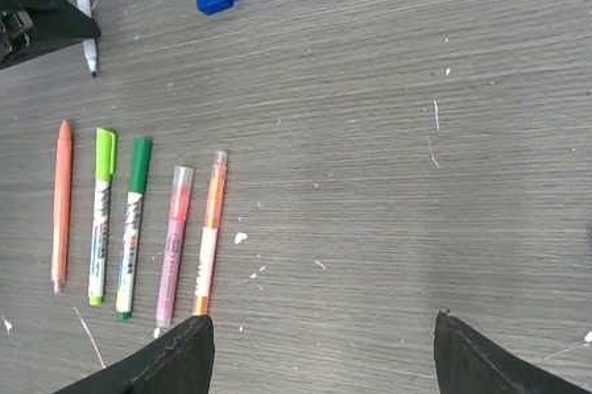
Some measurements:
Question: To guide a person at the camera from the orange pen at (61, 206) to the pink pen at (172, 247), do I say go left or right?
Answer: Right.

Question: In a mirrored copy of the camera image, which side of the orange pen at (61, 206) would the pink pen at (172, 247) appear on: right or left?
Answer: Left.

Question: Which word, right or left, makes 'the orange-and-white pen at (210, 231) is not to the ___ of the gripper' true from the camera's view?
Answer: Right.

